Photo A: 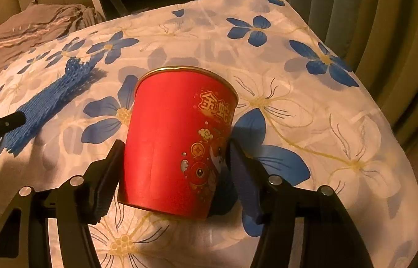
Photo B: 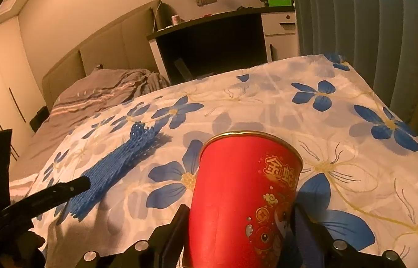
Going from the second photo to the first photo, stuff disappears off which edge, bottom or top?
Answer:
top
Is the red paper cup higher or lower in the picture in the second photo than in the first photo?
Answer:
lower
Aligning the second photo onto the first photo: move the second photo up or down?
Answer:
up
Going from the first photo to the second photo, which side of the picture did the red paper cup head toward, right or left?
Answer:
right
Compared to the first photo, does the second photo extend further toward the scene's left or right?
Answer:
left
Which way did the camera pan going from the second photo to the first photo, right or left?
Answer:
right
